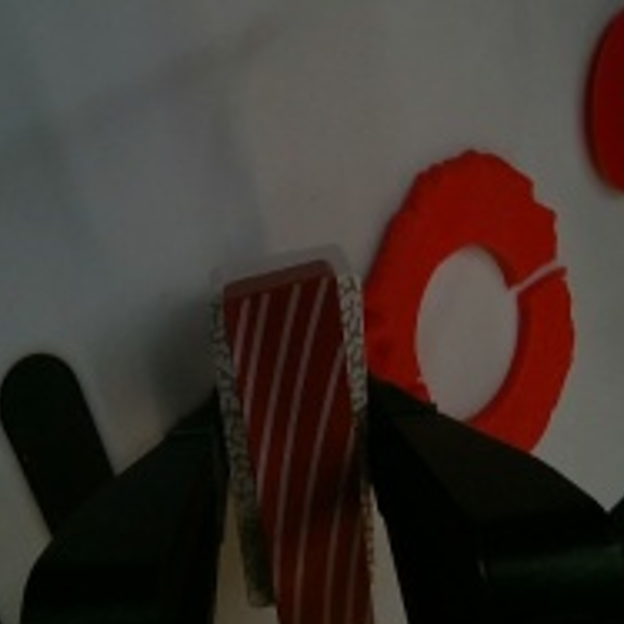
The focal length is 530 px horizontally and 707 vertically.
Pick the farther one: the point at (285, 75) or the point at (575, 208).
the point at (575, 208)
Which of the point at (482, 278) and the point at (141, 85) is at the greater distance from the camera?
the point at (482, 278)
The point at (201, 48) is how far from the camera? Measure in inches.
5.2 in
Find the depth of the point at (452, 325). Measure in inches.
7.2 in
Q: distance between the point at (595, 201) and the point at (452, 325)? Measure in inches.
2.8 in
